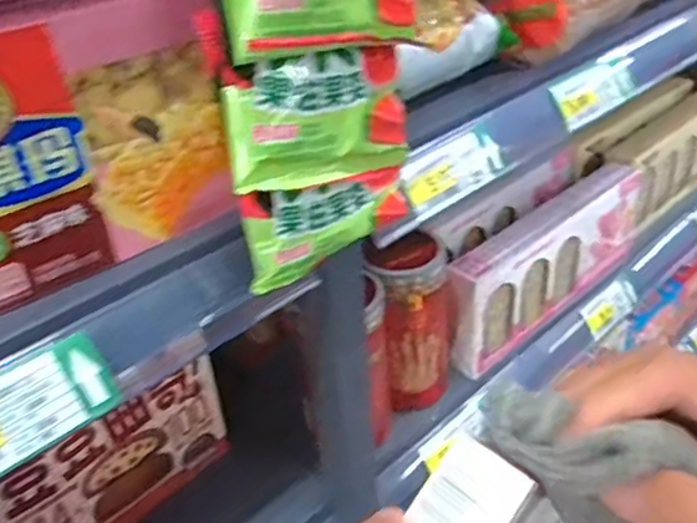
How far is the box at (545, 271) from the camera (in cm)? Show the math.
Opposite edges: (454, 330), (642, 178)
Real span ≈ 23.9 cm
Span in the image = √((642 − 454)² + (330 − 178)²) = 242 px
Focal length ≈ 700 px
Depth = focal length × real span / span in the image = 700 × 23.9 / 242 = 69.1 cm
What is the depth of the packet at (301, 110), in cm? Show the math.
Opposite edges: (226, 132), (404, 106)
Real span ≈ 8.2 cm
Span in the image = √((404 − 226)² + (132 − 106)²) = 180 px
Depth = focal length × real span / span in the image = 700 × 8.2 / 180 = 31.9 cm
